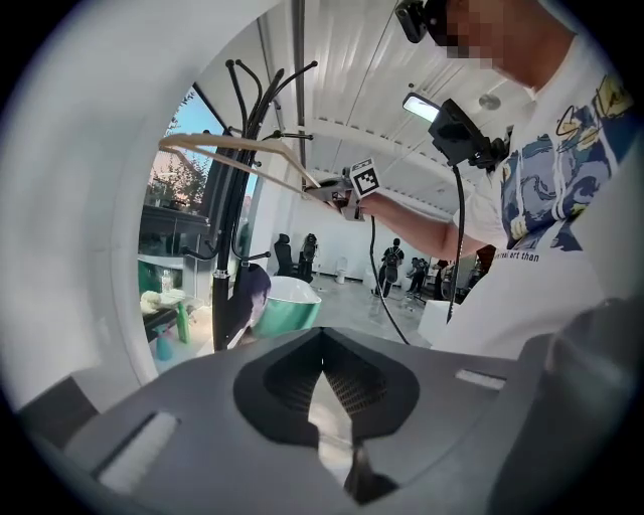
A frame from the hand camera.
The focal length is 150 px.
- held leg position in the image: held leg not found
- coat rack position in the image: (227, 202)
